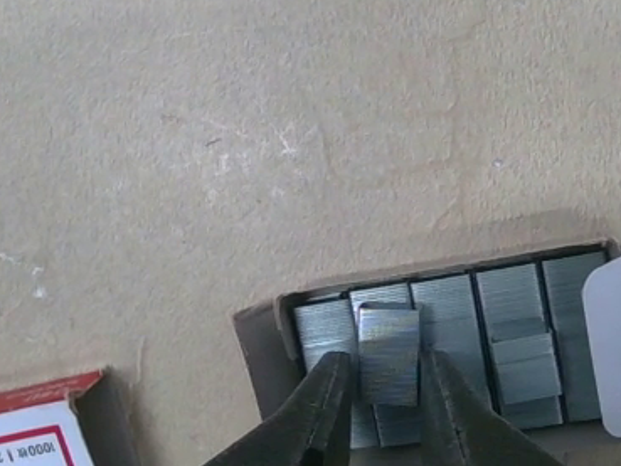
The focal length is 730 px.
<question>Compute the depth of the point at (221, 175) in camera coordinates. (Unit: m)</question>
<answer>0.162 metres</answer>
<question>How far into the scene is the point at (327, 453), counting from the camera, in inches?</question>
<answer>3.9 inches</answer>
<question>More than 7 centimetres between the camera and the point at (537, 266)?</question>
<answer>yes</answer>
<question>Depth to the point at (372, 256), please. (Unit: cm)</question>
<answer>15.6 centimetres</answer>
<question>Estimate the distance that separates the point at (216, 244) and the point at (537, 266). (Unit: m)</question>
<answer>0.069 metres</answer>
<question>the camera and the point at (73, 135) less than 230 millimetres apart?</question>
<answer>yes</answer>
